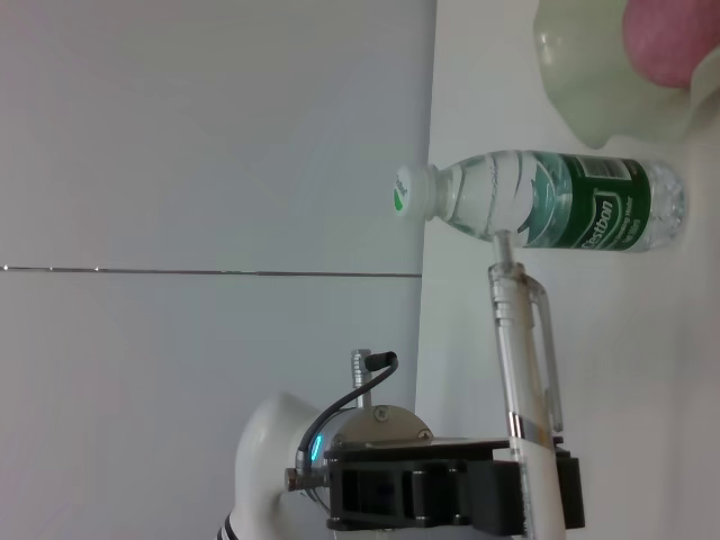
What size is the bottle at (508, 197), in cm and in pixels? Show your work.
Physical size ≈ 17.9 cm
Edge pixels: (394, 190), (685, 209)
Size in pixels = √((685 - 394)² + (209 - 190)²) = 292 px
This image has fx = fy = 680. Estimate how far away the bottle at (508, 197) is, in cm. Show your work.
Distance from the camera = focal length × physical size / size in pixels = 680 × 17.9 / 292 = 41.7 cm
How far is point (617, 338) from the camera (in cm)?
48.5
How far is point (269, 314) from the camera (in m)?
0.85
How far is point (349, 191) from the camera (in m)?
0.86
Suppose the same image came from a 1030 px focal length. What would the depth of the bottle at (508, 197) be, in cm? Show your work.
Distance from the camera = focal length × physical size / size in pixels = 1030 × 17.9 / 292 = 63.1 cm
